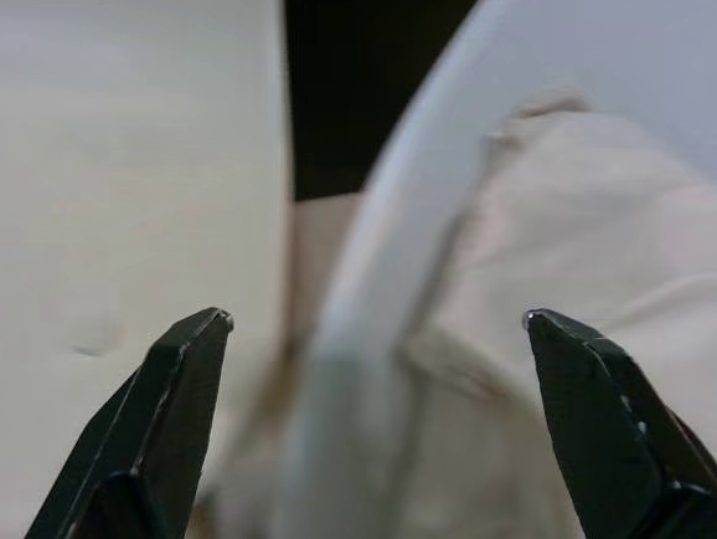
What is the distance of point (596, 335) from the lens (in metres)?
0.096

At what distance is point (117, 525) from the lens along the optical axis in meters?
0.069

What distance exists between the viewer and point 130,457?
68mm

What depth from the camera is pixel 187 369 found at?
86mm

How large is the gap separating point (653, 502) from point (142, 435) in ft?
0.236

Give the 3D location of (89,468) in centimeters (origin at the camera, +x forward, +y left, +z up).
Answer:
(6.8, 3.6, -2.7)

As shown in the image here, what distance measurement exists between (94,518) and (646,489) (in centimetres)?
7.5

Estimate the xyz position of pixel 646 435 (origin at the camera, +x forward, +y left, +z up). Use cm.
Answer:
(7.4, -4.2, -2.4)

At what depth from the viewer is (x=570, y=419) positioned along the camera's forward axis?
9.4 cm

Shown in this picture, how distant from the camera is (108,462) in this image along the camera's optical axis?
6.8 cm

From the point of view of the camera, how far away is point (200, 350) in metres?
0.093

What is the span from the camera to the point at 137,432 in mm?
72

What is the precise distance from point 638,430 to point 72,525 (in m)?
0.078

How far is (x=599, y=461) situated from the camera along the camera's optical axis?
83 mm

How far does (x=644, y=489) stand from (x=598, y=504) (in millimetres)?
13

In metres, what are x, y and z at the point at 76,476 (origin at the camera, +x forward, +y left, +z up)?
(0.067, 0.038, -0.028)
